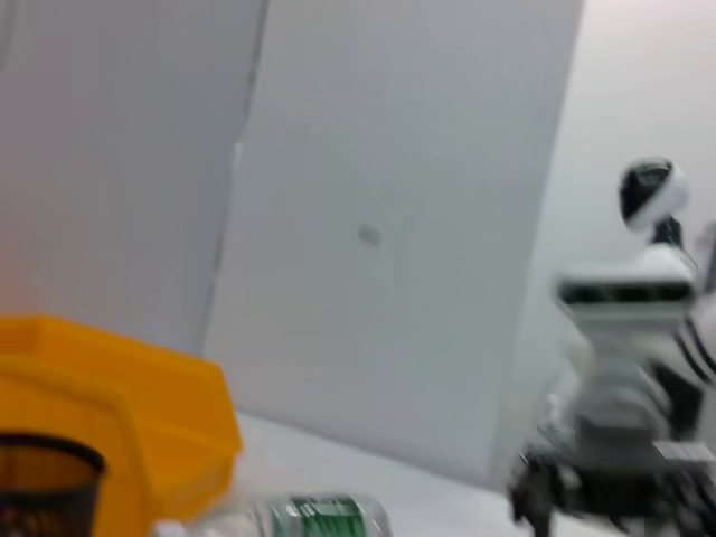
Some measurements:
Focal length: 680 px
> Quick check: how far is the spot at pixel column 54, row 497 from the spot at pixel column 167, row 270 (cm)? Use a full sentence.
The actual distance between the spot at pixel column 54, row 497 and the spot at pixel column 167, row 270 is close to 52 centimetres.
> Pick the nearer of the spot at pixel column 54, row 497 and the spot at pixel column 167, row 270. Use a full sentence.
Comparing the spot at pixel column 54, row 497 with the spot at pixel column 167, row 270, the nearer to the camera is the spot at pixel column 54, row 497.
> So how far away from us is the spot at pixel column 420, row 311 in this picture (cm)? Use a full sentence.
The range from the camera to the spot at pixel column 420, row 311 is 87 centimetres.
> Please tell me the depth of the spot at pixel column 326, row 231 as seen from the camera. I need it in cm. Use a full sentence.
From the lens, the spot at pixel column 326, row 231 is about 90 centimetres away.
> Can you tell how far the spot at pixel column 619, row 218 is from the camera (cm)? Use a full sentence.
By my estimate, the spot at pixel column 619, row 218 is 246 centimetres from the camera.
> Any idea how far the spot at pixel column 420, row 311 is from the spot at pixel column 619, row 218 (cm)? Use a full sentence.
Between the spot at pixel column 420, row 311 and the spot at pixel column 619, row 218, the distance is 183 centimetres.
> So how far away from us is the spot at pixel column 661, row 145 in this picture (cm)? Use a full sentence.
The depth at the spot at pixel column 661, row 145 is 243 centimetres.
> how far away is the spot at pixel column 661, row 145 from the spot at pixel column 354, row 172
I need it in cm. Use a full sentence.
Measured point to point, the spot at pixel column 354, row 172 and the spot at pixel column 661, row 145 are 192 centimetres apart.
